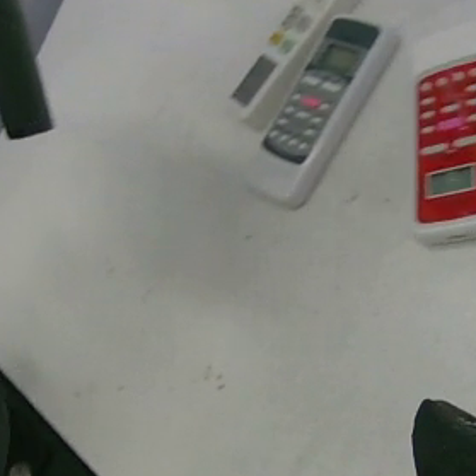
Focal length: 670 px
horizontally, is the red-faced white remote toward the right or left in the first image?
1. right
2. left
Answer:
1. right
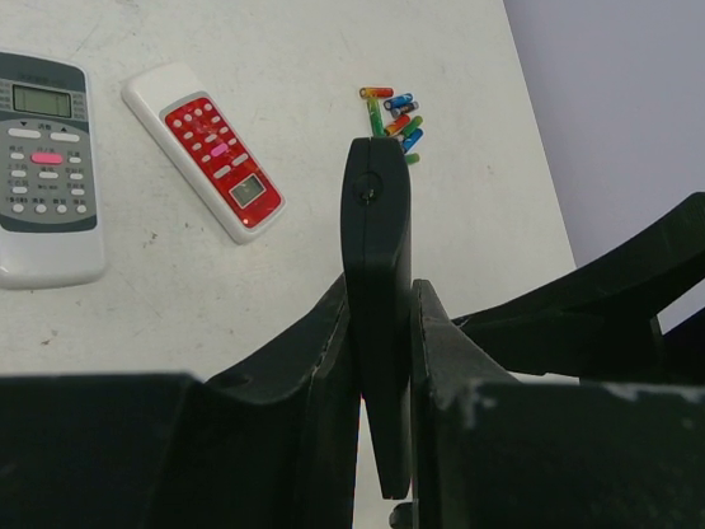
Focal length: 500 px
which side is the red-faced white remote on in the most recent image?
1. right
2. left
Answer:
2. left
